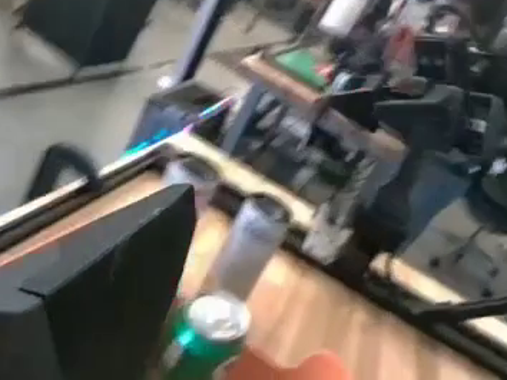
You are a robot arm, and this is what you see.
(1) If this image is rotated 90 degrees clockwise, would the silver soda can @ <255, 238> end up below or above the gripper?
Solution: above
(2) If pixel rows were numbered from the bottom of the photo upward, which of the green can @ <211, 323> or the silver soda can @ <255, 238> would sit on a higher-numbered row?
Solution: the silver soda can
